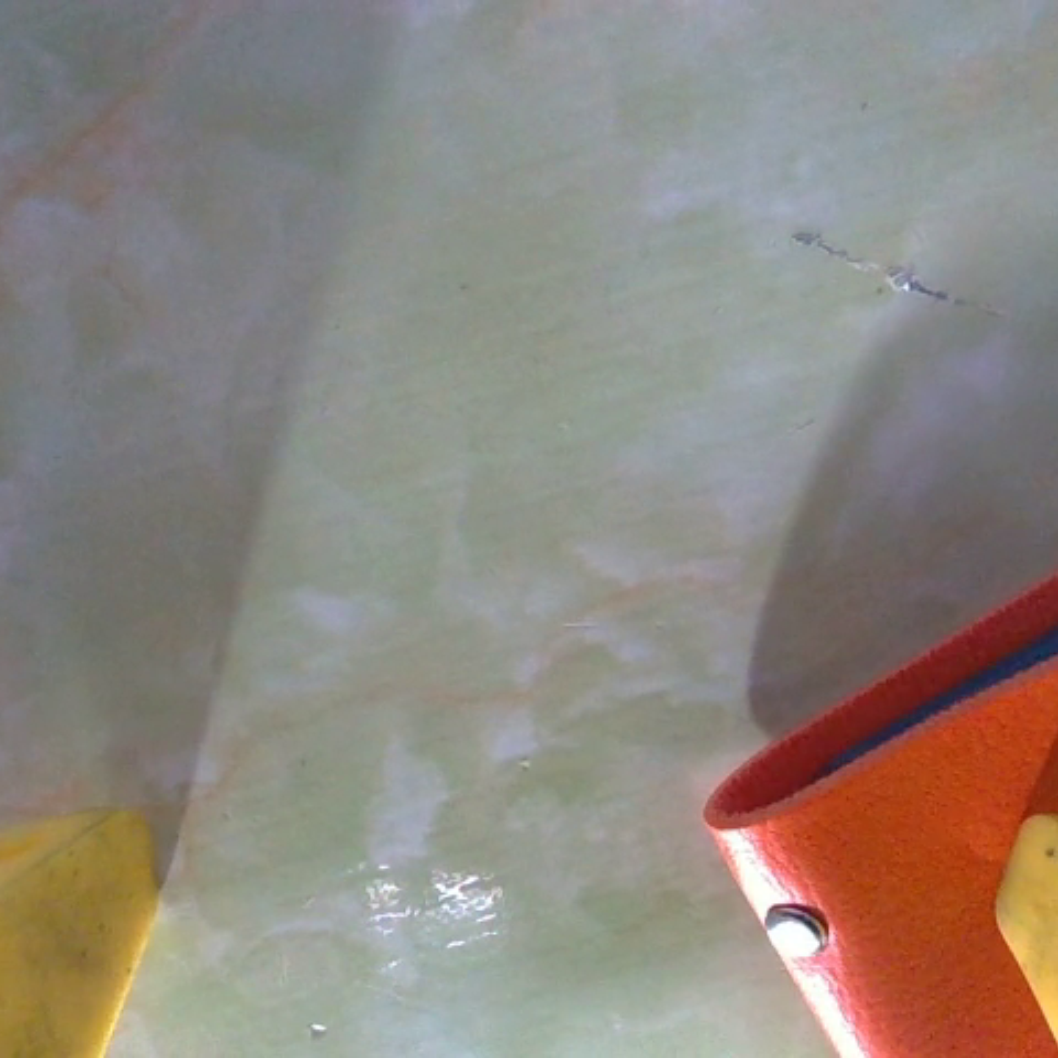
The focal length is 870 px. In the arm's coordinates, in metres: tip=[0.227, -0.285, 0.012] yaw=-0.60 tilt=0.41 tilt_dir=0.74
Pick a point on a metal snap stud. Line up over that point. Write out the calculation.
Metal snap stud: at (799, 931)
Where the gripper would land: (581, 789)
Offset right in the picture: about 0.022 m
Offset up in the picture: about -0.011 m
Picture right, in the arm's axes = (cos(yaw), sin(yaw)) = (cos(-0.60), sin(-0.60)) = (0.825, -0.565)
Picture up, in the arm's axes = (-sin(yaw), cos(yaw)) = (0.565, 0.825)
Move = offset right * picture right + offset up * picture up = 0.022 * (0.825, -0.565) + (-0.011) * (0.565, 0.825) = (0.012, -0.022) m
New position = tip + move = (0.227, -0.285) + (0.012, -0.022) = (0.239, -0.307) m
Length of the move = sqrt(0.012^2 + (-0.022)^2) = 0.025 m
Lined up before moving (within 0.02 m)? 0.025 >= 0.02, so no
